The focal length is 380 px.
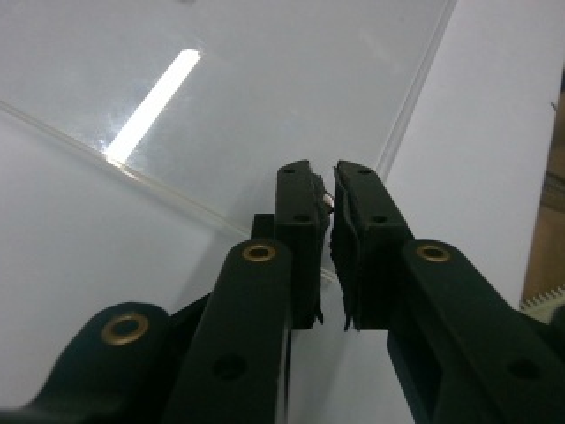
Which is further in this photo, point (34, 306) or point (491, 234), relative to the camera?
point (491, 234)

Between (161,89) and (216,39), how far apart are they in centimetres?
2.9

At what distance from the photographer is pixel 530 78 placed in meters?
0.16

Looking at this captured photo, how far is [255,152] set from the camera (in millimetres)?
124

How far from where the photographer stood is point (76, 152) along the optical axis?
4.43 inches

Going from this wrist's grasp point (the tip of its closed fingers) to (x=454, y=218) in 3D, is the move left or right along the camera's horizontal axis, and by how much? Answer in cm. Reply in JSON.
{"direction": "right", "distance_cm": 4.9}

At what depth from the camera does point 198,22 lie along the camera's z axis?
139mm

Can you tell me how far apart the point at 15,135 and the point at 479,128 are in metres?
0.16

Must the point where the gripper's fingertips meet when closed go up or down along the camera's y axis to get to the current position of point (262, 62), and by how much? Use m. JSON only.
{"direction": "up", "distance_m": 0.049}

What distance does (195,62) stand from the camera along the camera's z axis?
0.434 ft

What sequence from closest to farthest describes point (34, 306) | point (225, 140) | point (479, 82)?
point (34, 306) < point (225, 140) < point (479, 82)

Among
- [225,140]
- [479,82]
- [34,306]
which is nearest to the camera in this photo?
[34,306]

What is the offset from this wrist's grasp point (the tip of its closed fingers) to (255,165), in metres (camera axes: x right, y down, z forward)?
(-0.018, -0.010, 0.015)

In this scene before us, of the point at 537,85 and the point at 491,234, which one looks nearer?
the point at 491,234

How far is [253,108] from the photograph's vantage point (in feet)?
0.43

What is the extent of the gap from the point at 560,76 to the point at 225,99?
151 millimetres

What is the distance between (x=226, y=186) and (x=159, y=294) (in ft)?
0.12

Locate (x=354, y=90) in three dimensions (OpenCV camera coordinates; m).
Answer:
(0.027, -0.045, 0.141)

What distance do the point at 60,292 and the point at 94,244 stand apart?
1.4 centimetres

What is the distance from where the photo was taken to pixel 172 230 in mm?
110

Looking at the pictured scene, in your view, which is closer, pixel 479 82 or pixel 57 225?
pixel 57 225

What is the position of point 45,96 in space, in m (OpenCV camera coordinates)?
(-0.071, -0.035, 0.117)

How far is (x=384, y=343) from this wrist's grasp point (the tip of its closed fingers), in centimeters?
4.7

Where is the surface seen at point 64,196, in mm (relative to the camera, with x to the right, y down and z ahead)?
(-60, -4, 107)

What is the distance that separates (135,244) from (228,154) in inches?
1.53

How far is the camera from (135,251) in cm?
10.5

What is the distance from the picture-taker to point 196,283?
10.5cm
